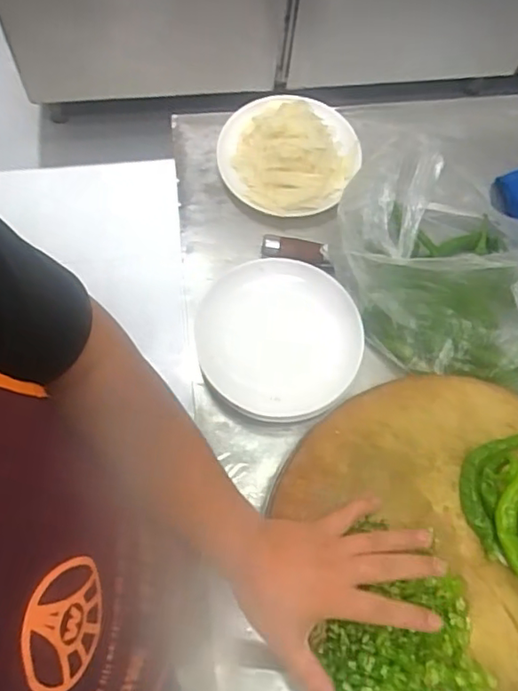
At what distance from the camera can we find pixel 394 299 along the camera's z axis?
670mm

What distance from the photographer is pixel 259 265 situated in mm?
722

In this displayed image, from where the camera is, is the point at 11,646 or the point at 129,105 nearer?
the point at 11,646

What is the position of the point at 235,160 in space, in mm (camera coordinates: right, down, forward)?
(-34, -263, 816)

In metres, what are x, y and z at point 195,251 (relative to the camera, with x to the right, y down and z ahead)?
(-0.085, -0.126, 0.765)

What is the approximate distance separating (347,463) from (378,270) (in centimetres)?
20.9

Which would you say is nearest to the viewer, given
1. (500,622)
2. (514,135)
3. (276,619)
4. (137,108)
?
(276,619)

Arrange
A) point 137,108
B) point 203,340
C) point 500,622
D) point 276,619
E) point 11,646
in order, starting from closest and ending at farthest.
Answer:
point 11,646 → point 276,619 → point 500,622 → point 203,340 → point 137,108

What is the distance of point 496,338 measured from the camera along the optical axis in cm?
65.6

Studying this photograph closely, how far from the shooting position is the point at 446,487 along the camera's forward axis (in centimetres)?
59.4

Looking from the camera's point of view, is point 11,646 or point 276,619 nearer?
point 11,646

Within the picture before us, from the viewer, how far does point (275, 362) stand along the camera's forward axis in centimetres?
67.8

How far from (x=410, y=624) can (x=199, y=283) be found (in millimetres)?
467

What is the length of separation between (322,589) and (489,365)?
1.060ft

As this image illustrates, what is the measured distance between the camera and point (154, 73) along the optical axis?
1.645 metres

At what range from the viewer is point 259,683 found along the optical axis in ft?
1.654

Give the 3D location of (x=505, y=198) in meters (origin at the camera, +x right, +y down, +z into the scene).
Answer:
(0.338, -0.203, 0.812)

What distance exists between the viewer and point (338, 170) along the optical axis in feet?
2.545

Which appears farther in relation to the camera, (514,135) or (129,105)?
(129,105)

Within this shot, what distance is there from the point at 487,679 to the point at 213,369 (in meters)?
0.385

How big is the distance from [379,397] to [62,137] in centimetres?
176.6

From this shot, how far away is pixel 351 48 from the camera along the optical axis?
1.619m

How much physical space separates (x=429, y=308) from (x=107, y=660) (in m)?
0.477
